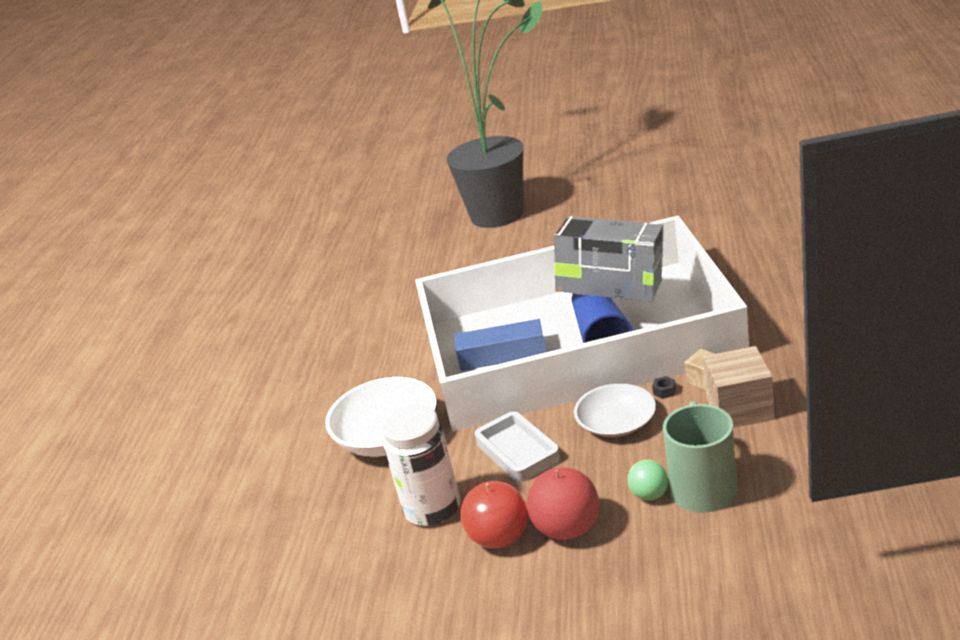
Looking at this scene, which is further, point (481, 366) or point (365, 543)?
point (481, 366)

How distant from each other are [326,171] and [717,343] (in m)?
1.008

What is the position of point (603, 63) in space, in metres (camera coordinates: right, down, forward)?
(0.262, -0.544, 2.312)

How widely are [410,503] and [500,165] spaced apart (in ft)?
2.245

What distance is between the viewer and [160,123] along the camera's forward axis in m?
2.507

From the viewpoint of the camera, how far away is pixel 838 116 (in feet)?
6.189

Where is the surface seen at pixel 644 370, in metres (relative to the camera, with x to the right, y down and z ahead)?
(0.202, 0.062, 1.338)

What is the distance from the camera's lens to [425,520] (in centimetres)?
119.1

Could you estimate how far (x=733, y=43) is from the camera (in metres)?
2.272

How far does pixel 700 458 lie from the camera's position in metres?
1.103

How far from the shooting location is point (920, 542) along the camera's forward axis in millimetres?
1056

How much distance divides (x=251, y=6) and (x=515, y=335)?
86.21 inches

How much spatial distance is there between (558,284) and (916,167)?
64.6 cm

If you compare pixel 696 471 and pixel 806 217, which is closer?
pixel 806 217

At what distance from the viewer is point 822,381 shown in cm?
93.2

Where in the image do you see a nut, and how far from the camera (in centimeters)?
[664, 387], 131.2 centimeters

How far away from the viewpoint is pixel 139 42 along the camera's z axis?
3.139 metres

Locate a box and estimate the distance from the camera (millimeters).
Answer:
[608,258], 1390 millimeters

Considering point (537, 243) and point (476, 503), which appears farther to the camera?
point (537, 243)
